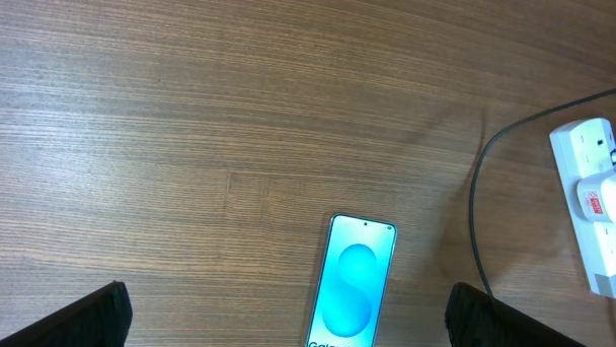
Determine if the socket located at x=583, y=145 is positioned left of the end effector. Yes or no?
No.
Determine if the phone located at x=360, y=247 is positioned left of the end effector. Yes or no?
No.
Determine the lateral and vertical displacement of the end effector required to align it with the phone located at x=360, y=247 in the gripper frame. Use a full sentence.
In gripper coordinates, pointing the fingers straight at the phone located at x=360, y=247 calls for a shift of 6.8 centimeters right and 12.9 centimeters down.
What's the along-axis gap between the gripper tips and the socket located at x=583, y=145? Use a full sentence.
The forward distance from the fingertips along the gripper's pointing direction to the socket located at x=583, y=145 is 26.7 centimeters.
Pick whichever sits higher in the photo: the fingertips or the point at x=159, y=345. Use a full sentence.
The fingertips are higher in the photo.
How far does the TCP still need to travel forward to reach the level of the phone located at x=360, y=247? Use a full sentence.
Depth-wise, along the approach, the phone located at x=360, y=247 lies in front of the fingers by 19.6 centimeters.
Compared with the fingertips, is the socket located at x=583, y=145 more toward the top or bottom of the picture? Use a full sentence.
The socket located at x=583, y=145 is closer to the top edge than the fingertips.
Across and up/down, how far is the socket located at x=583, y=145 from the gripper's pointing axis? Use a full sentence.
To line the gripper up with the socket located at x=583, y=145 in its own frame, it should move 31.7 centimeters right and 4.6 centimeters down.
